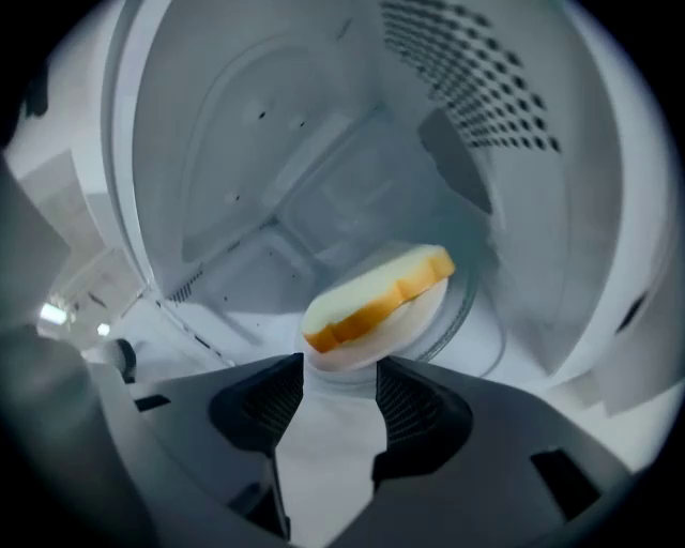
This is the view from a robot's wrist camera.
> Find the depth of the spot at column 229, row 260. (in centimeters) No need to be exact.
I'd say 21 centimeters.
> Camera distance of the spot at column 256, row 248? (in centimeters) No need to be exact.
Looks like 25 centimeters.
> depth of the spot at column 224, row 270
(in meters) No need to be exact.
It's about 0.20 meters away.
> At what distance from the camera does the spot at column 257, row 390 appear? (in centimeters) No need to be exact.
It's roughly 5 centimeters from the lens.
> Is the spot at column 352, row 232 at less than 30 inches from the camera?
yes
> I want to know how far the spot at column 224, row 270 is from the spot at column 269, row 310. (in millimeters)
Straight line: 95 millimeters.
